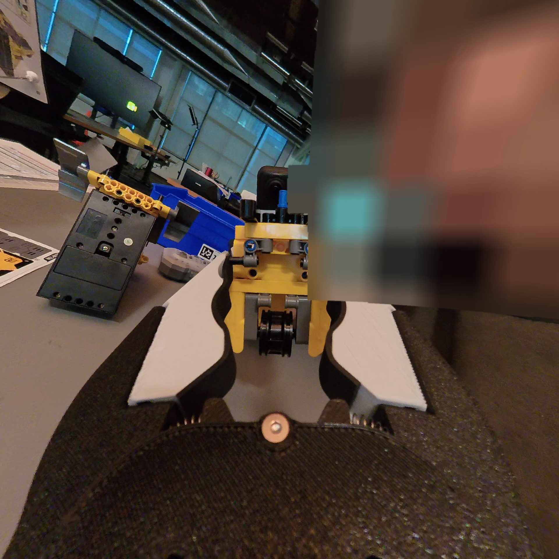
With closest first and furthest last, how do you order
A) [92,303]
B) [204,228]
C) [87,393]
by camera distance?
[87,393]
[92,303]
[204,228]

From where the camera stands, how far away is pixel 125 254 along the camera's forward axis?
8.90 inches

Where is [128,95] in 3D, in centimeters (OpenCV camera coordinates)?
(-257.9, -314.1, 400.7)

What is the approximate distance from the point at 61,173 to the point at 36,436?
22.5 centimetres

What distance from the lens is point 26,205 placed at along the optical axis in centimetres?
33.6

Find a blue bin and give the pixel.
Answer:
(199, 221)

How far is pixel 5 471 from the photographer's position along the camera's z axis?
0.11 m

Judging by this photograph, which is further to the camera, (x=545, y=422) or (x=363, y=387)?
(x=545, y=422)

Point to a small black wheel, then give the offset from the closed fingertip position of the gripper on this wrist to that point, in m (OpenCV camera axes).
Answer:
(274, 332), offset (-0.003, 0.045, -0.019)

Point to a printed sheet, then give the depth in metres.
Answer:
(18, 257), 0.241 metres

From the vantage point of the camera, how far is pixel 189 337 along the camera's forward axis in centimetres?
7.9

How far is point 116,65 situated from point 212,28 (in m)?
1.71

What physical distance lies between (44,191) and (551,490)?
0.69m

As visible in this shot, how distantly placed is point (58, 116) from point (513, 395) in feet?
8.40

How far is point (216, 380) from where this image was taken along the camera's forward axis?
6.8 cm

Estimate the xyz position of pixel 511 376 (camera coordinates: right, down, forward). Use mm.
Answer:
(197, 82, 199)

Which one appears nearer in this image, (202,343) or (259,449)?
(259,449)

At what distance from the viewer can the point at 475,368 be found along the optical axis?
0.23 m

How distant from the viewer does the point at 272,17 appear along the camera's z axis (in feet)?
10.64

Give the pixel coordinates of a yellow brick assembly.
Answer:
(269,266)

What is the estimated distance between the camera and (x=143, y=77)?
13.169 feet
